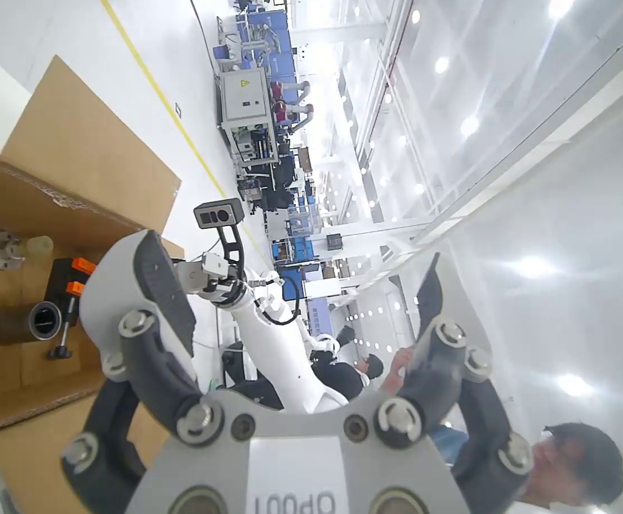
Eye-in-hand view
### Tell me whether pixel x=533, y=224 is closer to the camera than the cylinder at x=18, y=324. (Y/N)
N

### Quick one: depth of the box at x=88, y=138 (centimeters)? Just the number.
30.9

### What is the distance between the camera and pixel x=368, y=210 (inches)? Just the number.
256.0

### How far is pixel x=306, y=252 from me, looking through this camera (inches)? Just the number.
247.0

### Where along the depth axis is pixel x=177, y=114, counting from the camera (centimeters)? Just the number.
248.7

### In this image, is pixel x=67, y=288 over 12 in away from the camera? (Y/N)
Y

